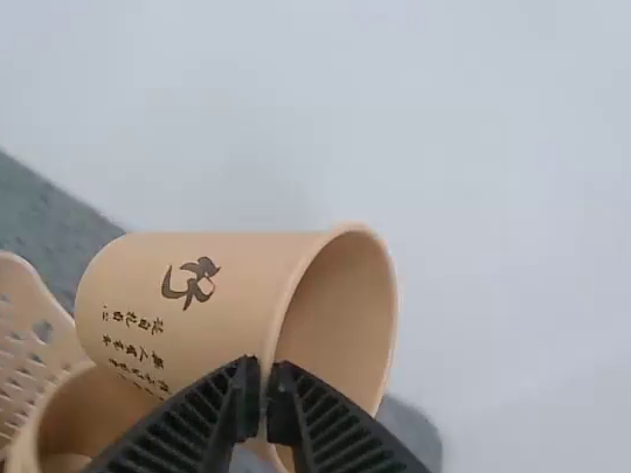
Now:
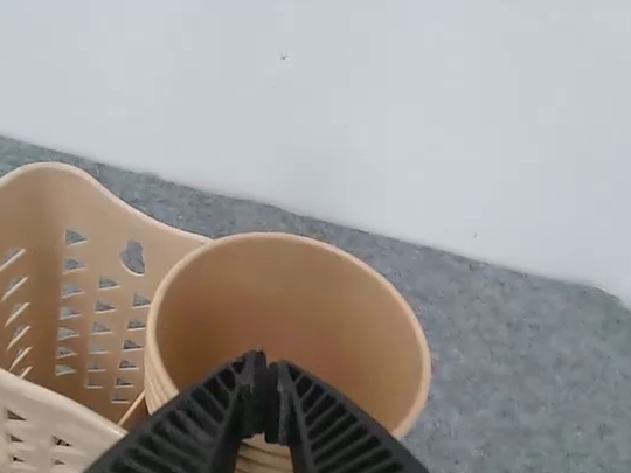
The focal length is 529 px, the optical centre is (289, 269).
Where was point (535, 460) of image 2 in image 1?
out of view
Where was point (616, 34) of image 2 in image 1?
[429, 272]
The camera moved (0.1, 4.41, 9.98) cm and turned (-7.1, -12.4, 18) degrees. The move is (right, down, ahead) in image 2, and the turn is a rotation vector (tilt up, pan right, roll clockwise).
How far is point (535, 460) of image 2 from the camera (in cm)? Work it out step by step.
Match in image 1: out of view, so can't triangulate
Depth ~ 33.5 cm
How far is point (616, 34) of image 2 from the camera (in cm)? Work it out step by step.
Match in image 1: (429, 272)
Lens distortion: small
Corrected for the turn = (429, 272) rotated by (7.1, 12.4, -18) degrees = (544, 137)
Disparity in y = 137 - 34 = 103 px
Pixels from centre = 137 - 269 = -132 px
Depth = (focal length * move down - pixels from centre * move ahead) / disparity = (529 * 4.41 - (-132) * 9.98) / 103 = (2332.89 - (-1317.36)) / 103 = 3650.25 / 103 = 35.4 cm
